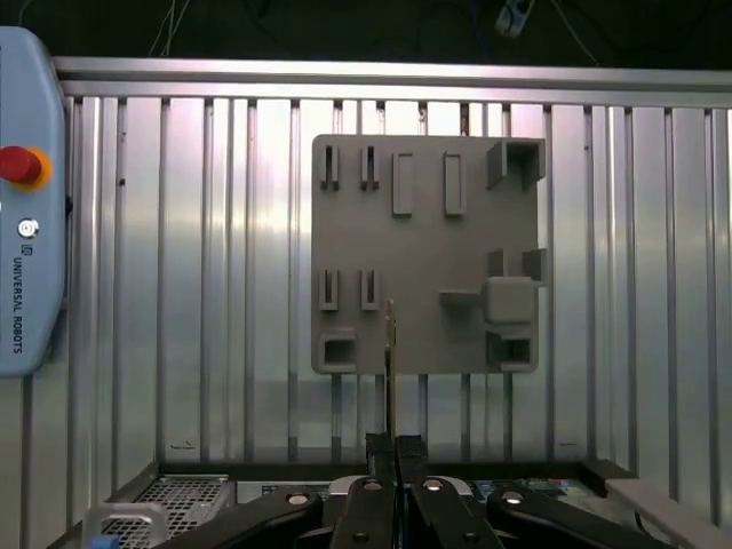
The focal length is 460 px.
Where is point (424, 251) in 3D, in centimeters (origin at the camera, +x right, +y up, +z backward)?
(5.5, 2.7, -41.1)

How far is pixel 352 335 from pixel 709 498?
0.370 metres

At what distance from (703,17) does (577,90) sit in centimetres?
128.4

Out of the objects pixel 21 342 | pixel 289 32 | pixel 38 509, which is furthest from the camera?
pixel 289 32

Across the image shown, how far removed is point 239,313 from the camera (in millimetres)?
411

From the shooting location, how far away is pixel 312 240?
1.343ft

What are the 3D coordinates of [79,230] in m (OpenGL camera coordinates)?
(-0.260, 0.046, -0.410)

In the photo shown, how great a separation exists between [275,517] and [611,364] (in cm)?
41.0

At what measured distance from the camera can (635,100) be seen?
430 millimetres

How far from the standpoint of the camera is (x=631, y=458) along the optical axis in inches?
16.45

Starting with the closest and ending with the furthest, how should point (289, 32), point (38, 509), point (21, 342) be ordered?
point (21, 342)
point (38, 509)
point (289, 32)

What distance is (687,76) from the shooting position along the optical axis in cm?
43.3

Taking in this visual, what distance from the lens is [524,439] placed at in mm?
416

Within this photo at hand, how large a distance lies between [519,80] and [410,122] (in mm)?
113

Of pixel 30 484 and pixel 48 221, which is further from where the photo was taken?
pixel 30 484

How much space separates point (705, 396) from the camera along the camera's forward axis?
0.423 metres

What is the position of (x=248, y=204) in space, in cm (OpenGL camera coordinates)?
(-10.6, 7.1, -41.5)

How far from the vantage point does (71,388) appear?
404 mm

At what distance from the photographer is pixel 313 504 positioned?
0.345 ft

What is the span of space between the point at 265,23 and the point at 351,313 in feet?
3.778

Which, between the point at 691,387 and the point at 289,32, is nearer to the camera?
the point at 691,387

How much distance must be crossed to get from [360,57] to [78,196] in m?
1.027
